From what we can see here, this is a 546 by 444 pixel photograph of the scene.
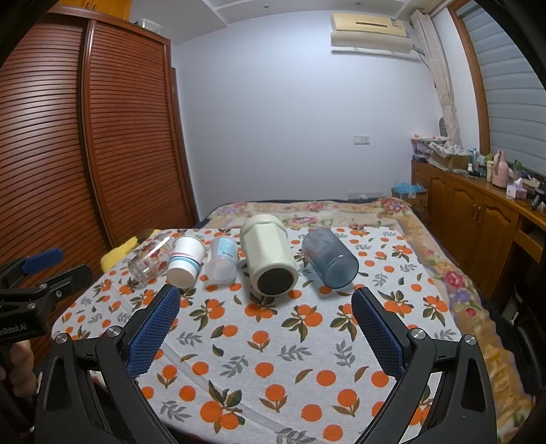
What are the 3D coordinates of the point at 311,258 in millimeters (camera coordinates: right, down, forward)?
(64, 59, 343)

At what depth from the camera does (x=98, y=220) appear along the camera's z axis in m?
0.72

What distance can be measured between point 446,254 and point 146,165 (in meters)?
1.58

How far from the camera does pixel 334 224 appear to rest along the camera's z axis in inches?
45.73

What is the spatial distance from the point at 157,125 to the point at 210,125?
1173 mm

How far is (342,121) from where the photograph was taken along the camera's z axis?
76.22 inches

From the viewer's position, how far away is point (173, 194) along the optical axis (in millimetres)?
1282

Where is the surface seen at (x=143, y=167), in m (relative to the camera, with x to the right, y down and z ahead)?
(-0.712, -0.307, 0.994)

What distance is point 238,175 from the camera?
7.678 ft

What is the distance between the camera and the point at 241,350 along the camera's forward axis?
225mm

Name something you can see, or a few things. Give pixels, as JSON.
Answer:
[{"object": "glass", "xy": [151, 259]}]

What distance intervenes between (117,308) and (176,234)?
31.0 centimetres

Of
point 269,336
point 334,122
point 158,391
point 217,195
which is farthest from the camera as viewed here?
point 217,195

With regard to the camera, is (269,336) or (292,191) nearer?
(269,336)

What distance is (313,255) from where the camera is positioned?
0.34 m

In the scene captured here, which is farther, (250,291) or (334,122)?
(334,122)

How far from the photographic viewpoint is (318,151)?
2.10 meters

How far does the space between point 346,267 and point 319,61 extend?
7.417 ft
